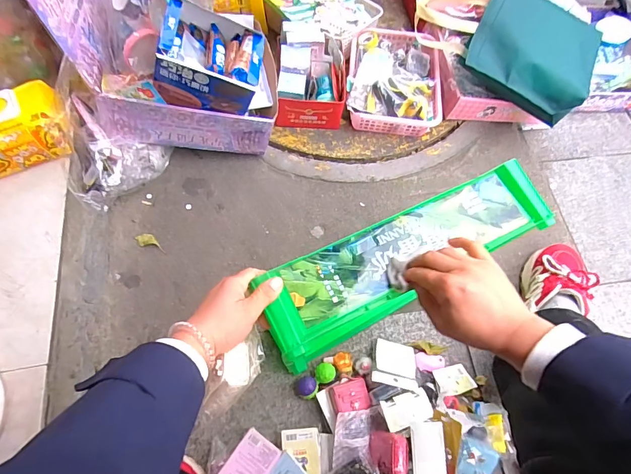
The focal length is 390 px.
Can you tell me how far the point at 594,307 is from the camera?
75.0cm

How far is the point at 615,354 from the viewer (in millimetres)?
305

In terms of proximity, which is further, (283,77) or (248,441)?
(283,77)

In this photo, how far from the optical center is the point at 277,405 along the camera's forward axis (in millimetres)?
651

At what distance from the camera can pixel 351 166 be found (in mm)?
845

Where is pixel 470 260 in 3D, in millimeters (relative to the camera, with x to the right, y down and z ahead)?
(161, 25, 402)

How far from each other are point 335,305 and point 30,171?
21.96 inches

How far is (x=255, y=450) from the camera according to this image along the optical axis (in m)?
0.58

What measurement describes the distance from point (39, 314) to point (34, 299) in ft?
0.08

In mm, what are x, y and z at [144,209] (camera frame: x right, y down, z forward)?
(-348, -56, 788)

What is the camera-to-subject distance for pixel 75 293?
24.34 inches

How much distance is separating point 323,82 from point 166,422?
0.77 m

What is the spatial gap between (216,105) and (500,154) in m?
0.62

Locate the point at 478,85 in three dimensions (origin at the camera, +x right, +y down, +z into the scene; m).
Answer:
(0.368, -0.342, 0.874)

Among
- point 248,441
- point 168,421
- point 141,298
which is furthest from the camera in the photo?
point 141,298

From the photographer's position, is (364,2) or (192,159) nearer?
(192,159)

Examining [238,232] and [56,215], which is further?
[238,232]

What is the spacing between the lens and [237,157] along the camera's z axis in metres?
0.84

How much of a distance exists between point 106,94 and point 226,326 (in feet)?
1.67

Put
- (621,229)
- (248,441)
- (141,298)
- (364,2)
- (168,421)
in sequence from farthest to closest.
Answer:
(364,2) > (621,229) > (141,298) > (248,441) > (168,421)

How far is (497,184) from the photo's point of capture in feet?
1.71

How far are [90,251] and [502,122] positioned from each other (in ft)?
3.01

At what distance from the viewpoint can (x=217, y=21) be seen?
0.68 m
